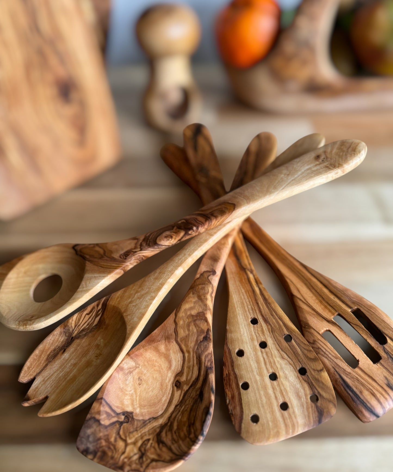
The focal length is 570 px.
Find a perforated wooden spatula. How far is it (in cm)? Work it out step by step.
Location: (256, 321)
Opposite edges: (206, 129), (289, 436)
Size in the image = sqrt((289 - 206)**2 + (436 - 129)**2) = 318 px
Actual size ~ 23.0 cm
Depth = focal length * actual size / size in the image = 570 * 23.0 / 318 = 41.2 cm
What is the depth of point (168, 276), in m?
0.437
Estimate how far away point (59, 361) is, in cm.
41.0
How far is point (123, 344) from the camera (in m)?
0.406
